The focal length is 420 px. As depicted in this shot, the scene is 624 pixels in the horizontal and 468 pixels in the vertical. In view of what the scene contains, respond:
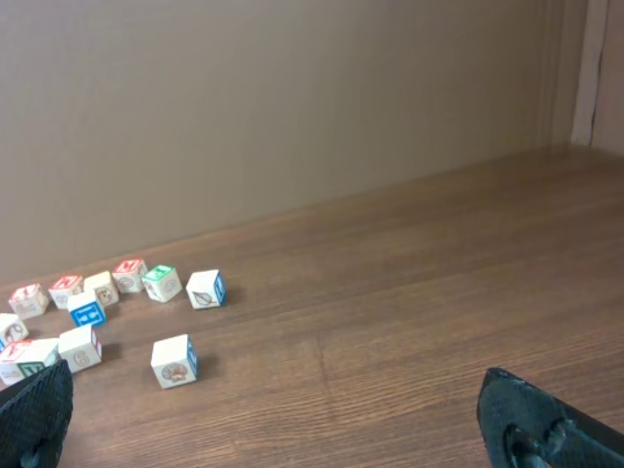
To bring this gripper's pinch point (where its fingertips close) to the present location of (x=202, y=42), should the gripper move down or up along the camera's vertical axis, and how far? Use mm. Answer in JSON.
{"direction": "up", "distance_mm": 274}

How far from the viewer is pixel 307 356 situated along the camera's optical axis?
358mm

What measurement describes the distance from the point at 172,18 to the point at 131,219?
27.2cm

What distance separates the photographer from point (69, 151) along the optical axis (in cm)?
53.0

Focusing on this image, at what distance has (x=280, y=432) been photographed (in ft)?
0.972

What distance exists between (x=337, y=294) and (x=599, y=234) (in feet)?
0.898

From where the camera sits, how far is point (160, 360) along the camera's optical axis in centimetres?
34.0

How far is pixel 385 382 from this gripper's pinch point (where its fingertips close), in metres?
0.249

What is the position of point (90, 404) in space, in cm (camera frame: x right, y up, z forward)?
(-19.1, -14.7, 34.6)

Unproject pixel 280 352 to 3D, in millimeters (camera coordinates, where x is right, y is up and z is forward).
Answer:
(-28, -104, 368)

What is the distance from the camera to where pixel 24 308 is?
18.97 inches

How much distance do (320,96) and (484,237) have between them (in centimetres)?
27.7

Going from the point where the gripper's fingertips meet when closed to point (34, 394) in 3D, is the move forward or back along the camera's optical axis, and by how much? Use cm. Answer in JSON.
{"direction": "back", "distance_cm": 1.8}

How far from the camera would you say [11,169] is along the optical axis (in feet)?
1.713

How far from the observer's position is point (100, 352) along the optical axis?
0.394 meters

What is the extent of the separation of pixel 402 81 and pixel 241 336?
41.4 cm

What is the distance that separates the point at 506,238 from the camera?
0.475 metres

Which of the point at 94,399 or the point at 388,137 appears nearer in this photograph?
the point at 94,399

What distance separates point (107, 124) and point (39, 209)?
158 millimetres

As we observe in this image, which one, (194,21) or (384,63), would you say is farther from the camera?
(384,63)

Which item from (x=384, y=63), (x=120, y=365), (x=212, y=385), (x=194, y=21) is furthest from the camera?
(x=384, y=63)

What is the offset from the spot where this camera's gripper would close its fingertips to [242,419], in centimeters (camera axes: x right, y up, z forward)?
(-4.4, -10.4, 21.7)

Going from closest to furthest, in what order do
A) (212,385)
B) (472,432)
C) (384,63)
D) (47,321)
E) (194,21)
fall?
1. (472,432)
2. (212,385)
3. (47,321)
4. (194,21)
5. (384,63)

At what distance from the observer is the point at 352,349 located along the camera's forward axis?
1.176ft

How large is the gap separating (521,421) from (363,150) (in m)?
0.566

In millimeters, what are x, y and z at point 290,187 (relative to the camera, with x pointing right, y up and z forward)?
(-33, 68, 624)
